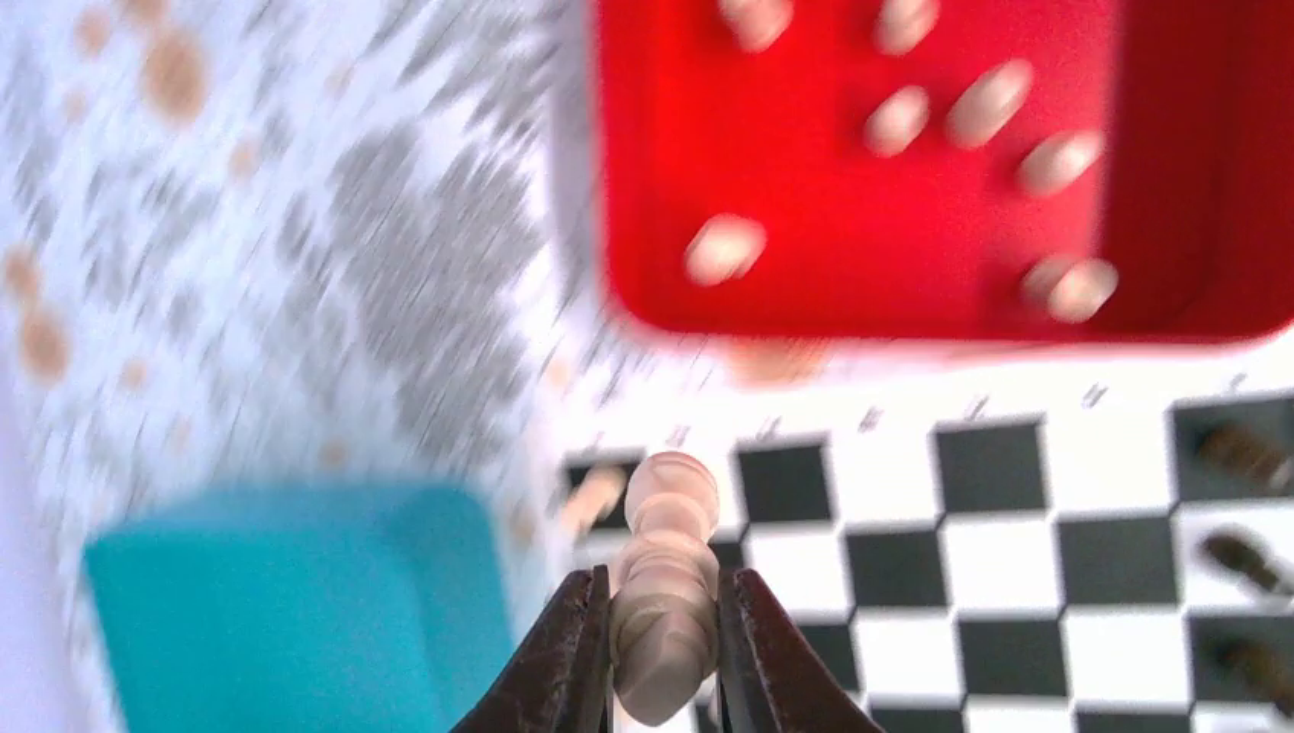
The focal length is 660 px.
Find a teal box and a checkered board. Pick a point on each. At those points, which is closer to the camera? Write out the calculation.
Teal box: pixel (302, 607), depth ≈ 34.4 cm
Checkered board: pixel (972, 512), depth ≈ 24.1 cm
Comparison: 24.1 < 34.4
Closer to the camera: checkered board
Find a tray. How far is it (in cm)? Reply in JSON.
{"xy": [910, 235], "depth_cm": 22.9}
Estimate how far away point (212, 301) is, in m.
0.328
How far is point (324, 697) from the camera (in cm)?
35.4
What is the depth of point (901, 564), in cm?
25.2
